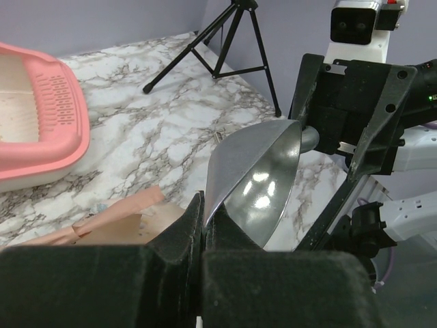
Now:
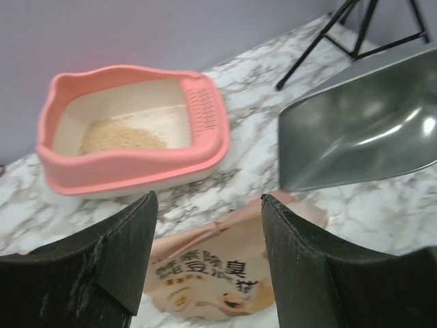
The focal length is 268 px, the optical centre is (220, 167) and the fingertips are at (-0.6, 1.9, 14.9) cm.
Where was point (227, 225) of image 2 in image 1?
[88, 229]
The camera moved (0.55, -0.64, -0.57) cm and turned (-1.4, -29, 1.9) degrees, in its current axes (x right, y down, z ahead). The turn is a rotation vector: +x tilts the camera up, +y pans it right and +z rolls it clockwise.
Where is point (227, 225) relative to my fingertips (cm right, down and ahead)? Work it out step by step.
In image 1: (88, 229)
Lens distortion: small
With the camera's turn undone = (88, 229) rotated by (1.4, 29, -1.9) degrees = (235, 218)
Parallax in x = 235 - 227 = 8 px, too small to triangulate
Depth ≈ 21.1 cm
Right of the camera = (x - centre x) * depth / focal length = (227 - 220) * 21.1 / 268 = 0.6 cm
Down from the camera = (y - centre y) * depth / focal length = (225 - 167) * 21.1 / 268 = 4.6 cm
Offset = (right, down, depth) - fingertips = (0.6, 4.6, 21.1) - (-0.6, 1.9, 14.9) = (1.2, 2.7, 6.2) cm
If I closed now, would that point be between the fingertips? no
